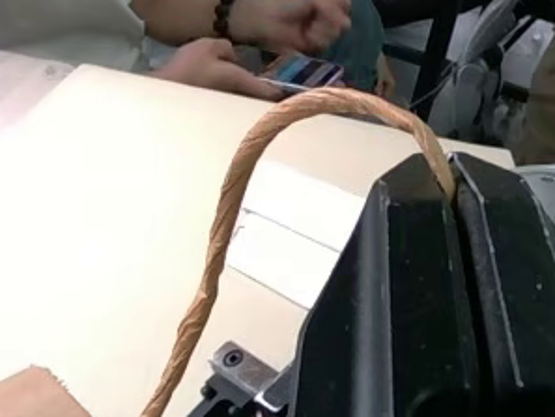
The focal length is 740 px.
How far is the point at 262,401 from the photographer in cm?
18.3

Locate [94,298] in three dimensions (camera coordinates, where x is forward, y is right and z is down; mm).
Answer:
(410, -95, 47)

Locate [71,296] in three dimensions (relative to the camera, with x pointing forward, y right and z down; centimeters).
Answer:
(41.0, -10.6, 4.5)

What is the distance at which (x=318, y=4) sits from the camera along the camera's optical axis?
0.971 m

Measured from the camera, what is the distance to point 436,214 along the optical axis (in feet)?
0.249

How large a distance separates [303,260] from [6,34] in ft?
1.661

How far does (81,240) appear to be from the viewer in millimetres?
451

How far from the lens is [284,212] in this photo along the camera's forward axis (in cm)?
50.4

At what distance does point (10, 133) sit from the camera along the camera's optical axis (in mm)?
545

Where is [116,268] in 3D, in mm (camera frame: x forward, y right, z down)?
(433, -88, 33)

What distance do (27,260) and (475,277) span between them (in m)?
0.392

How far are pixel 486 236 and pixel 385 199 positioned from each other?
1.2 cm

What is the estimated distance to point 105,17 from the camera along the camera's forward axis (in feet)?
2.896

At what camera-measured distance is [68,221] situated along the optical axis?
1.527 feet

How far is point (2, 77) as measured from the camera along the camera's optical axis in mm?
618
